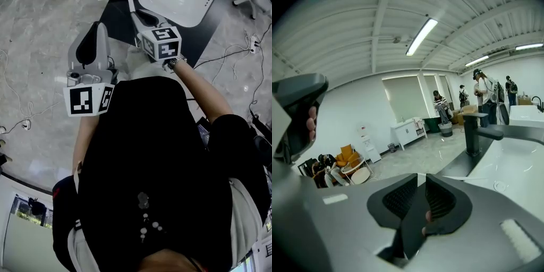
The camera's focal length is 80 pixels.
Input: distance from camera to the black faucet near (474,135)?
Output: 23 cm
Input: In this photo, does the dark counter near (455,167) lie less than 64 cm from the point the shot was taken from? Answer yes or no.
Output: yes
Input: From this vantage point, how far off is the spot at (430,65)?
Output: 264 cm
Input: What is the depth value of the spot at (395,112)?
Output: 278 cm
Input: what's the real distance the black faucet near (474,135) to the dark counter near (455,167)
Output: 14 cm
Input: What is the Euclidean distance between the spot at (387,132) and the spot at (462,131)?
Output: 241 cm
